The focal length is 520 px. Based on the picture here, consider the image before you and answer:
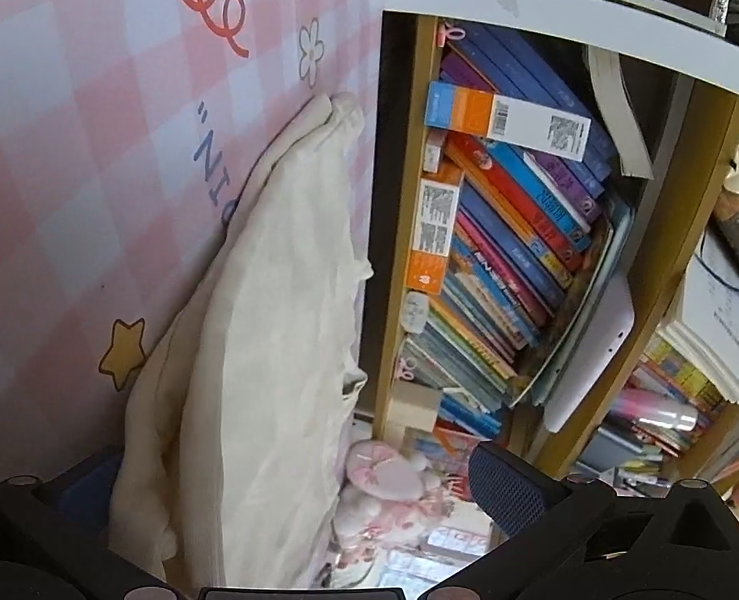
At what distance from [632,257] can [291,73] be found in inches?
19.73

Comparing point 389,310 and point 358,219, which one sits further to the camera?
point 389,310

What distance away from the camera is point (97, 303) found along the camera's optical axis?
0.131 m

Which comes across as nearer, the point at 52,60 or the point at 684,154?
the point at 52,60

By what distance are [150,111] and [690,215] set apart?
1.578 feet

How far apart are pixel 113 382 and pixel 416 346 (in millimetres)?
591

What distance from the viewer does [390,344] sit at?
0.636 m

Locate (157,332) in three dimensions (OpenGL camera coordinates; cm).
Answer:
(-7.2, -1.1, -16.7)

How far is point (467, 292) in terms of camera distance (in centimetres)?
65.2

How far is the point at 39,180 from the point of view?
9.8cm

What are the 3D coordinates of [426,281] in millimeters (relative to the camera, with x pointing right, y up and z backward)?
(64, 21, -578)

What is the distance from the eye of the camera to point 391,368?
2.183 feet

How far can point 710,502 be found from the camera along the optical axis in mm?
80

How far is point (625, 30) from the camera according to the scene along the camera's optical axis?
0.324 meters

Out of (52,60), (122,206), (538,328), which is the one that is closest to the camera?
(52,60)

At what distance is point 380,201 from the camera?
53.5 centimetres

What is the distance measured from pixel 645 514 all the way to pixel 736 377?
0.510 metres

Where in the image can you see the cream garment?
(261,345)
